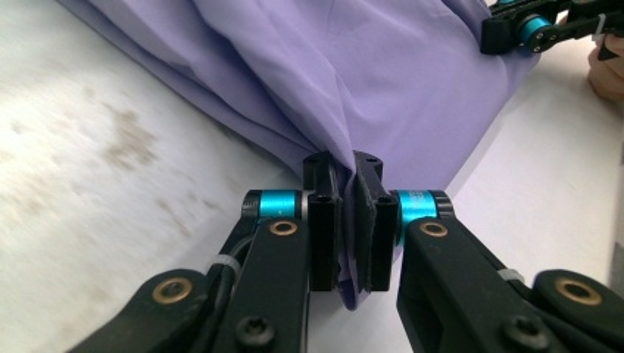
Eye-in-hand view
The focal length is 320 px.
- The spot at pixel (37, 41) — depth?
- 10.7 centimeters
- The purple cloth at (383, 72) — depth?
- 13.5 centimeters
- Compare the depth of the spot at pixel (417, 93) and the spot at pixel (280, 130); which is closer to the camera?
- the spot at pixel (280, 130)
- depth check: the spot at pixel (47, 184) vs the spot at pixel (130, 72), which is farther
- the spot at pixel (130, 72)
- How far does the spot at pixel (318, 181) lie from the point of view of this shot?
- 8.5 centimeters
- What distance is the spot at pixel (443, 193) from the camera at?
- 8.3 centimeters
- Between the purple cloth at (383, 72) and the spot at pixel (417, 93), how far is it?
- 1.7 centimeters
